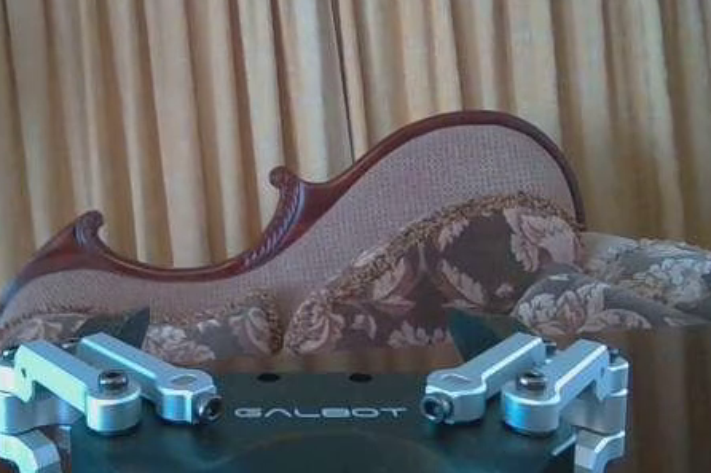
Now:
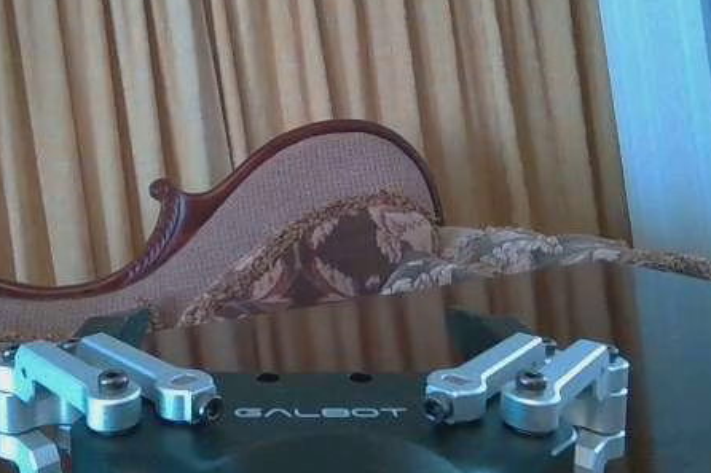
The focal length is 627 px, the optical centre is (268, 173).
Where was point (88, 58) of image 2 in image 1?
[212, 40]
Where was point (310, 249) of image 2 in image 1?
[436, 250]
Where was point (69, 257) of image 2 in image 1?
[187, 239]
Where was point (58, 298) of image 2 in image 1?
[174, 280]
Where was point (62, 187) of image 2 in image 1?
[184, 168]
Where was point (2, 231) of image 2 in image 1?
[126, 210]
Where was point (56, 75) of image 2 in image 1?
[181, 57]
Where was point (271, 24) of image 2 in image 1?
[400, 6]
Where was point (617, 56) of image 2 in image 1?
out of view
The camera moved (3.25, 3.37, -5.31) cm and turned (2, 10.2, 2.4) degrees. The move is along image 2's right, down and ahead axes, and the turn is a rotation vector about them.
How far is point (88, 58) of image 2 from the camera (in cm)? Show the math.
Same point in image 1: (212, 40)
Lens distortion: small
Without the rotation = (212, 40) rotated by (-2, -10.2, -2.4) degrees = (92, 64)
Shift in y = 64 - 58 = 6 px, too small to triangulate
Estimated depth ≈ 228.3 cm
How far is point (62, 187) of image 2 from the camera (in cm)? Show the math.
Same point in image 1: (184, 168)
Lens distortion: small
Without the rotation = (184, 168) rotated by (-2, -10.2, -2.4) degrees = (67, 196)
Shift in y = 196 - 187 = 9 px, too small to triangulate
Estimated depth ≈ 225.8 cm
